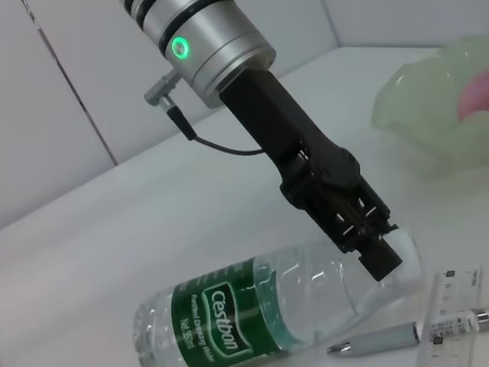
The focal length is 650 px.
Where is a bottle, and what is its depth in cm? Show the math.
Pixel: (262, 309)
Opposite edges: (260, 255), (294, 352)
Apparent size = √((294 − 260)² + (352 − 255)²) = 103 px
Actual size ≈ 6.2 cm
Distance from the camera = focal length × actual size ÷ apparent size = 650 × 6.2 ÷ 103 = 39.1 cm
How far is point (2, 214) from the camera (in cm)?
89.0
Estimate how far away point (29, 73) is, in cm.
87.8
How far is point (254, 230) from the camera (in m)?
0.586
